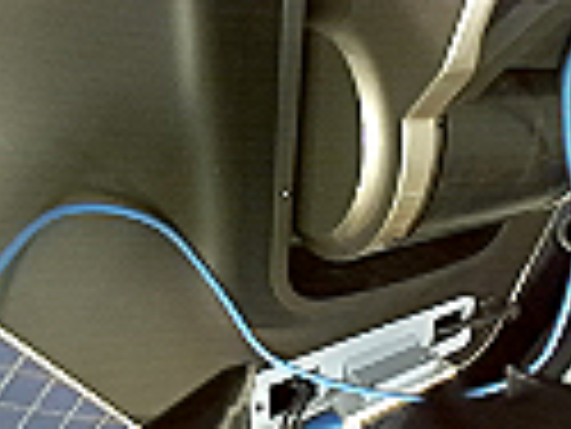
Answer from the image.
Question: Tell me if pixel (x=84, y=344) is nearer to the camera than 49 centimetres. (Y/N)
Answer: Y.

Question: Does the camera see pixel (x=399, y=381) from a shorter distance than pixel (x=143, y=47)? (Y/N)
Answer: N.

Question: Would you say pixel (x=180, y=162) lies more than 33 centimetres from where the camera is? (Y/N)
Answer: N.

Question: Pixel (x=523, y=66) nearer to the lens than pixel (x=495, y=212)? (Y/N)
Answer: Y.

Question: Does pixel (x=523, y=189) sit beyond the 38 centimetres mark from the camera? (Y/N)
Answer: N.

Question: What is the true 3D distance from pixel (x=523, y=189) to pixel (x=495, y=212)?
Answer: 1.7 centimetres.

